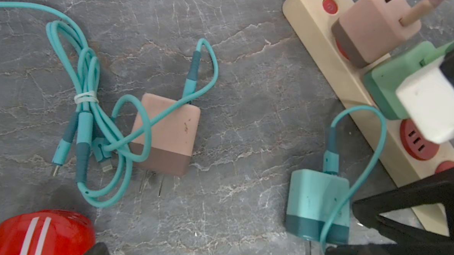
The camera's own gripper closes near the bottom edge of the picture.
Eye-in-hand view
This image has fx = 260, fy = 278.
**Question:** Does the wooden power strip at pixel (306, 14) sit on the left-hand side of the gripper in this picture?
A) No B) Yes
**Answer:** A

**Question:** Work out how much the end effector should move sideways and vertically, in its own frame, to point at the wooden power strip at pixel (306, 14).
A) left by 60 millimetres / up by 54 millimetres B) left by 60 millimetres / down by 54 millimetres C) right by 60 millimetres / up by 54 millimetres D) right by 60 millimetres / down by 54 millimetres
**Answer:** C

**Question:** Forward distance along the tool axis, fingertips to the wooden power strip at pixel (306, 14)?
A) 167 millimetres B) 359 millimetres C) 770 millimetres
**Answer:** A

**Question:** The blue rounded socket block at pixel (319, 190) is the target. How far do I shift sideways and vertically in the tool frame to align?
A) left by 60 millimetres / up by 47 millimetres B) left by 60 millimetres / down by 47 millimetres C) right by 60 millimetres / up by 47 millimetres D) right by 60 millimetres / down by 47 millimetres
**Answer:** D

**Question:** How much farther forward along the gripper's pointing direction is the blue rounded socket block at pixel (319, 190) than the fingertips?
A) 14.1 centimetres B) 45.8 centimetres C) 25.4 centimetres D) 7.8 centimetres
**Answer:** D

